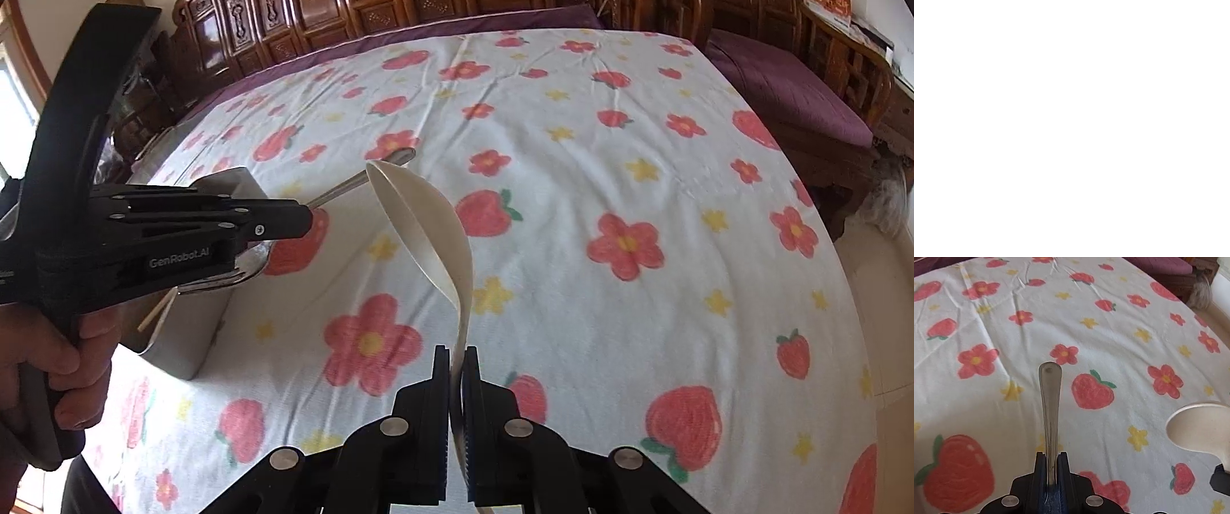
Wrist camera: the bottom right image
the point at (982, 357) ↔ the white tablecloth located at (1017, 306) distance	11.2 cm.
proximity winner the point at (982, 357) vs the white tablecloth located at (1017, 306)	The point at (982, 357).
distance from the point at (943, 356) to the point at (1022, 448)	16.6 cm.
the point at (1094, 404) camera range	23.4 cm.
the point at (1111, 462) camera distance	19.9 cm.
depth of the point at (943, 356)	24.7 cm.
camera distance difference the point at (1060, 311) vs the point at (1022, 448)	12.5 cm.
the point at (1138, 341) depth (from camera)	30.4 cm.
